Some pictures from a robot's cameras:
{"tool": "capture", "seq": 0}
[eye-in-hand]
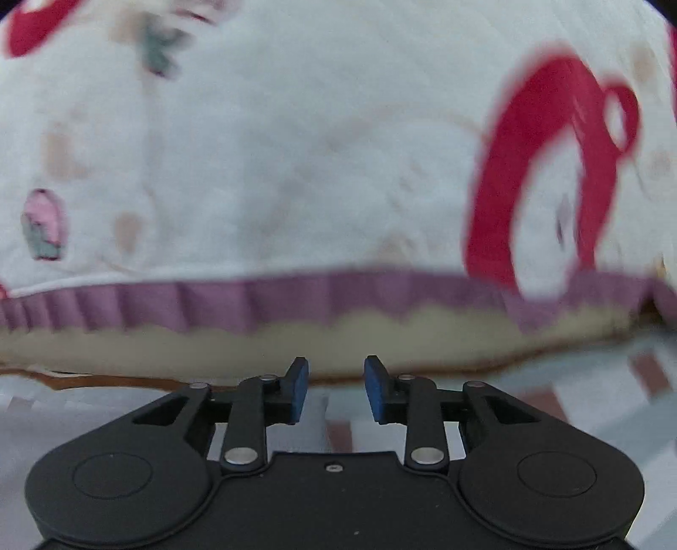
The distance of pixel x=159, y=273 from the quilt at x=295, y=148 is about 14.3cm.
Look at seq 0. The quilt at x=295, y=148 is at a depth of 17.8cm.
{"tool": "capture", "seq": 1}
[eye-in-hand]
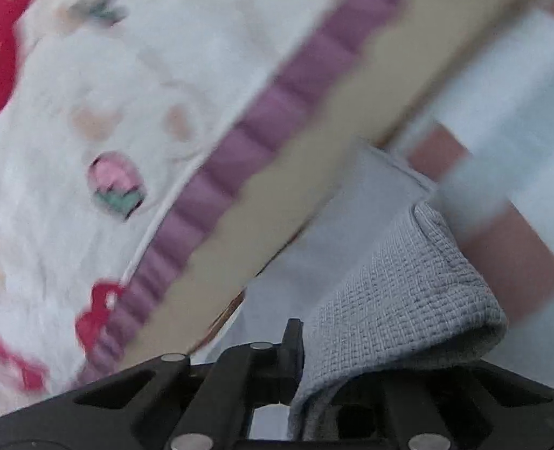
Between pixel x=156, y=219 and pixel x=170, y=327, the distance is 17.3cm.
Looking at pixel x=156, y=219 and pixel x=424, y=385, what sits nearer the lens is pixel x=424, y=385.
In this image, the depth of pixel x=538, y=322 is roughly 15.9cm.
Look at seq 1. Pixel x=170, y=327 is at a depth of 52.0cm.
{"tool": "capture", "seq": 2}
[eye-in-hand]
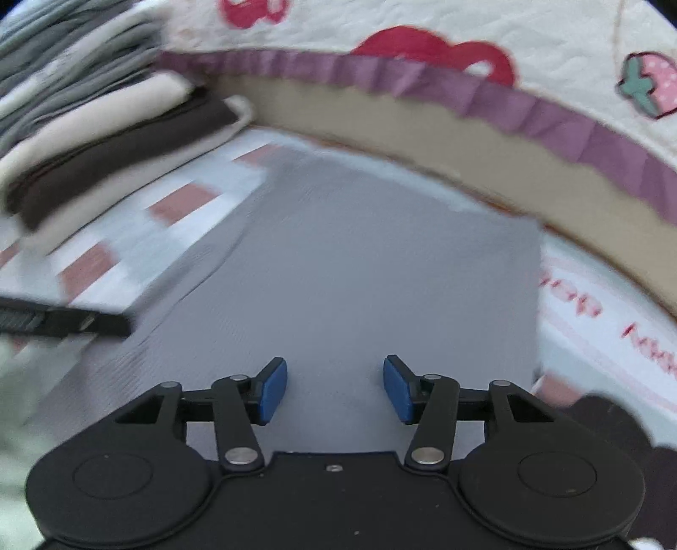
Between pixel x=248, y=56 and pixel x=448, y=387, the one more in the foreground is pixel x=448, y=387.
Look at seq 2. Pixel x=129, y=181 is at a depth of 30.2cm.
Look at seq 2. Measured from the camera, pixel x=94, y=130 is 23.9cm away.
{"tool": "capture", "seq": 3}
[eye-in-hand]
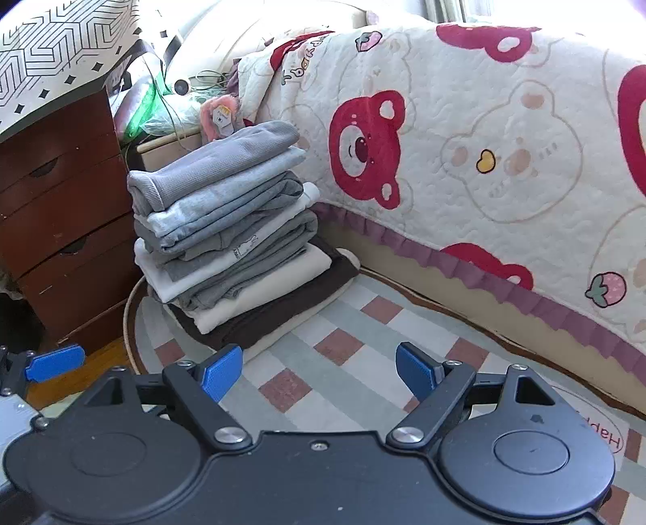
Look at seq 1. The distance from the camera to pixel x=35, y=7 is 29.4cm.
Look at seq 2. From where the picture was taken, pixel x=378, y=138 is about 33.7cm away.
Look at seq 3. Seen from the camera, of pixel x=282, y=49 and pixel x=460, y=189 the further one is pixel x=282, y=49.
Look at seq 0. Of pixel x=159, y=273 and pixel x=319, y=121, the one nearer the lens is pixel x=319, y=121.
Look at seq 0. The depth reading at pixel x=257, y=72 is 14.8cm.
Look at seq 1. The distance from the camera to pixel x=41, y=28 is 30.6cm.
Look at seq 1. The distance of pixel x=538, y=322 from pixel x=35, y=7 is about 45.9cm.
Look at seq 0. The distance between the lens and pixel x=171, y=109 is 15.6cm.
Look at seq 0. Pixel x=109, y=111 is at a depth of 14.8cm.
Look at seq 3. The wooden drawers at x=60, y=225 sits 46.0cm from the camera.
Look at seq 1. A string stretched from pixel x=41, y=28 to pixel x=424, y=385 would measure 41.1cm.
